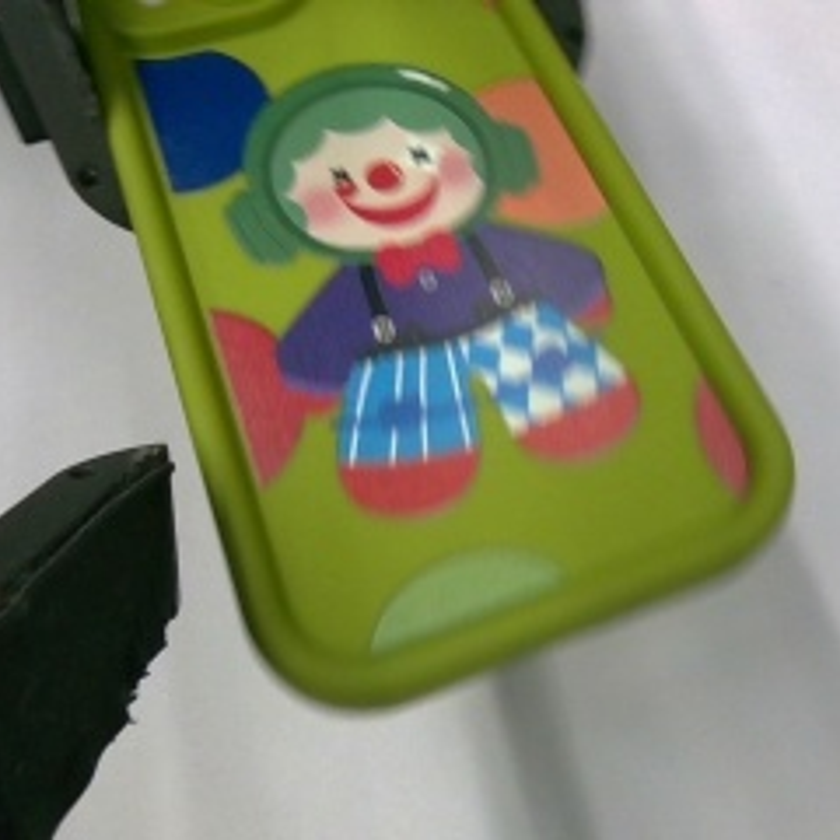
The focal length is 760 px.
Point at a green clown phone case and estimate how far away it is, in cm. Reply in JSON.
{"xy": [495, 453], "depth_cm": 10.7}
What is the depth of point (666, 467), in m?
0.107
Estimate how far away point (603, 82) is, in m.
0.242
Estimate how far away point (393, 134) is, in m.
0.126
